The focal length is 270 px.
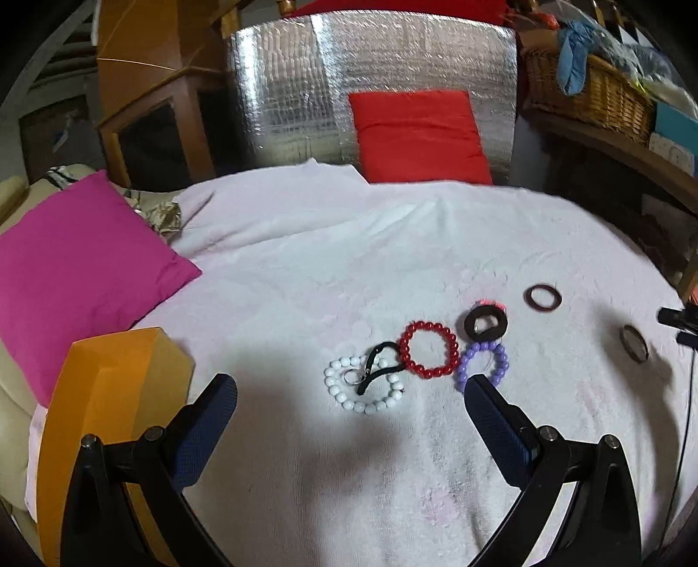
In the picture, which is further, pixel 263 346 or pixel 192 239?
pixel 192 239

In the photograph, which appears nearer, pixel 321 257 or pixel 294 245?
pixel 321 257

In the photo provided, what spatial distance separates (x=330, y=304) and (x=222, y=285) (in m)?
0.18

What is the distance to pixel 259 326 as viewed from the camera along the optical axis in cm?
29.6

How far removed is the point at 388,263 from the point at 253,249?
0.24 m

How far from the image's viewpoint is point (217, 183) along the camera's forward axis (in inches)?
21.45

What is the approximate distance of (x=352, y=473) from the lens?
0.17 meters

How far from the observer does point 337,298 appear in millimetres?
316

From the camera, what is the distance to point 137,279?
1.064 feet

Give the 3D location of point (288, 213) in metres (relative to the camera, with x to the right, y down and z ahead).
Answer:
(-0.114, -0.164, 0.484)

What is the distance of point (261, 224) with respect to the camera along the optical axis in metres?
0.48

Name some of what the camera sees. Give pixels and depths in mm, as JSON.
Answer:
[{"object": "pink cloth", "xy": [349, 271], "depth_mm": 357}]

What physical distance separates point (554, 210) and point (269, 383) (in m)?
0.69

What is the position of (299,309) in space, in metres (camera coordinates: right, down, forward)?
(-0.057, 0.011, 0.310)

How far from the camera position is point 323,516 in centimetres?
14.5

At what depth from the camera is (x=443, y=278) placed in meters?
0.32

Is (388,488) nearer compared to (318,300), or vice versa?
(388,488)

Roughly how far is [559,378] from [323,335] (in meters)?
0.25
